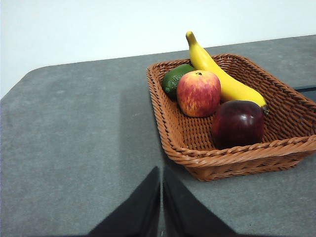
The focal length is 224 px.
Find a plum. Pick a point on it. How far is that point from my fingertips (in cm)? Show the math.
Where the fingertips would meet: at (163, 172), depth ≈ 12.3 cm
Plum: at (237, 122), depth ≈ 26.1 cm
Ahead = object depth - fingertip depth = 26.1 - 12.3 = 13.8 cm
Right of the fingertips ≈ 8.7 cm
Down from the fingertips ≈ -2.5 cm
Straight-line distance = √(ahead² + right² + down²) = √(13.8² + 8.7² + (-2.5)²) = 16.5 cm
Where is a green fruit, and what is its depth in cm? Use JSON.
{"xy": [174, 78], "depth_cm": 38.7}
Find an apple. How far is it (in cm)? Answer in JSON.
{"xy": [198, 92], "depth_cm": 32.7}
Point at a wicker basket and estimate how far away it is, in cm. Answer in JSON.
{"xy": [172, 130], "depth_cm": 26.8}
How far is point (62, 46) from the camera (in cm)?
65.4
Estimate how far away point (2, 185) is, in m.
0.282
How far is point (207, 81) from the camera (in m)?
0.329
